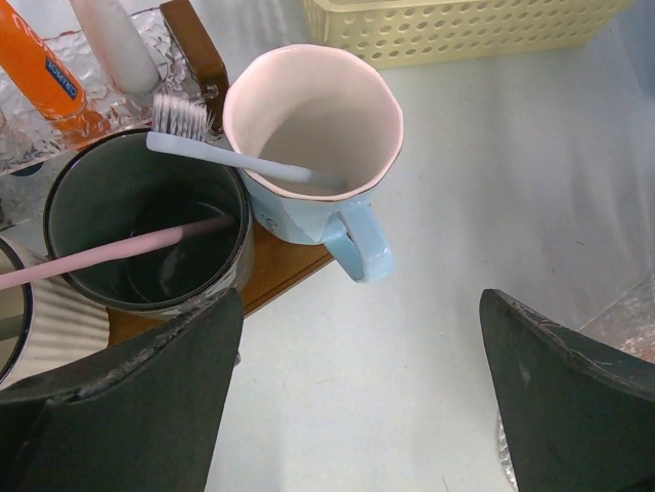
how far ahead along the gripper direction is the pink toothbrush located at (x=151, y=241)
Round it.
6 centimetres
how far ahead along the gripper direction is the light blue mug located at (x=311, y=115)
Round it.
14 centimetres
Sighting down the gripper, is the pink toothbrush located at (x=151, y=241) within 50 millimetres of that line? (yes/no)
no
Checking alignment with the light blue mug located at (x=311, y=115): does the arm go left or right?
left
